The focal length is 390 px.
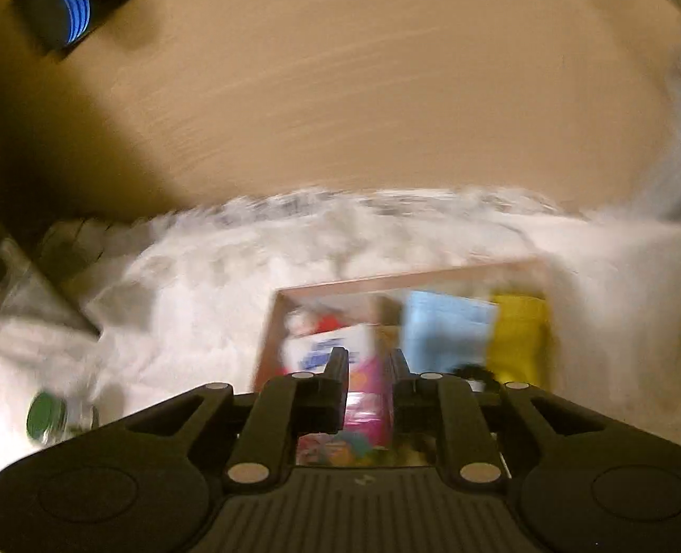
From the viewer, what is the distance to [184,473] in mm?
55

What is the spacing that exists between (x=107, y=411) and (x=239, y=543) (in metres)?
0.424

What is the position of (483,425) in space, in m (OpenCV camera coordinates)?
(0.028, 0.030, 0.070)

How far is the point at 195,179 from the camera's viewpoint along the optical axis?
0.346m

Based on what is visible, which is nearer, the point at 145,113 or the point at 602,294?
the point at 602,294

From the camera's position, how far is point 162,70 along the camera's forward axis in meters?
0.249

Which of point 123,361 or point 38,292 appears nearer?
point 38,292

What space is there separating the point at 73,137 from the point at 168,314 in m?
0.216

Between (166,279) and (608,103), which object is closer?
(608,103)

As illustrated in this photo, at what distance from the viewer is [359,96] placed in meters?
0.243

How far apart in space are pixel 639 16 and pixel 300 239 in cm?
27.8

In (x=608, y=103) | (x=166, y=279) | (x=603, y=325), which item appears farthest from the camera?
(x=166, y=279)

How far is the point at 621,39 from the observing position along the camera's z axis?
0.489ft

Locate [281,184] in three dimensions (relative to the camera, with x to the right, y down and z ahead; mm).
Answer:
(-52, -79, 330)

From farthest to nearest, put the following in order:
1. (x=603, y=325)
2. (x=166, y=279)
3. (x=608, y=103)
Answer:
(x=166, y=279), (x=603, y=325), (x=608, y=103)

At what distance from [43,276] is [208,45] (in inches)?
9.57

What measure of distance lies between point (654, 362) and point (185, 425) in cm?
25.7

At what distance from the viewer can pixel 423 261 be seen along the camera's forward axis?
24.9cm

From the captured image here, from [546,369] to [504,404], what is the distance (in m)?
0.131

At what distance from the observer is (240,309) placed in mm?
343

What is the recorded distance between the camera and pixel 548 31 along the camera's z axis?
16.6 cm

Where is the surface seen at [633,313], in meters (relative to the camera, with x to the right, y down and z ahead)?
(0.196, 0.026, 0.209)

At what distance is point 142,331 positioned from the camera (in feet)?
1.281
